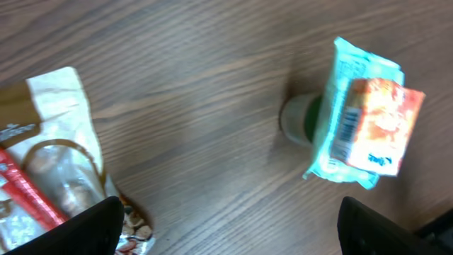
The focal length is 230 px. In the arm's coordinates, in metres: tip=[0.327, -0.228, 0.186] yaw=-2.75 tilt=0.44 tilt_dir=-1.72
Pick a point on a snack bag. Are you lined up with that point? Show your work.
Snack bag: pixel (383, 105)
Going straight down, the gripper lands at: (188, 142)
Gap right in the picture ≈ 0.147 m
Gap up in the picture ≈ 0.045 m
Picture right, in the arm's axes = (cos(yaw), sin(yaw)) = (cos(-2.75), sin(-2.75)) = (-0.924, -0.382)
Picture up, in the arm's axes = (-sin(yaw), cos(yaw)) = (0.382, -0.924)
Move = gap right × picture right + gap up × picture up = 0.147 × (-0.924, -0.382) + 0.045 × (0.382, -0.924) = (-0.119, -0.098) m
Goal = tip + move = (0.327, -0.228) + (-0.119, -0.098) = (0.208, -0.326) m
Length of the move = √((-0.119)² + (-0.098)²) = 0.154 m
Lined up (within 0.02 m)? 0.154 ≥ 0.02, so no
